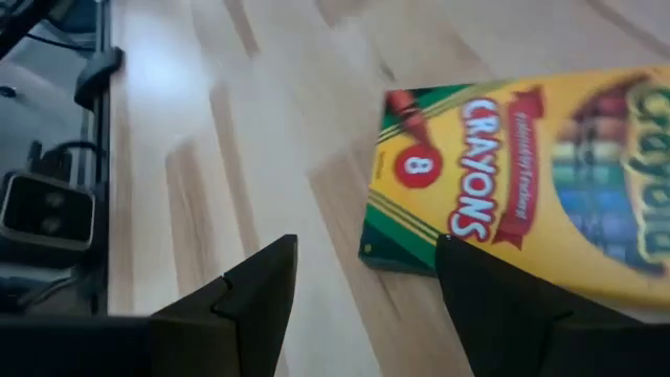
The distance between the camera and the surface at (300, 76) comes out to 0.182 metres.
Along the camera's viewing axis, the surface at (359, 180) is 0.142 metres out.
The surface at (300, 76) lies at a distance from the surface at (34, 337) of about 0.166 metres.
The camera is separated from the surface at (510, 304) by 0.067 metres.
Relative to the camera, the surface at (108, 197) sits at a depth of 0.230 metres.
The depth of the surface at (101, 268) is 0.202 metres.
The estimated depth of the surface at (475, 139) from the camera is 0.112 metres.
Relative to the camera, the surface at (34, 337) sits at a depth of 0.035 metres.
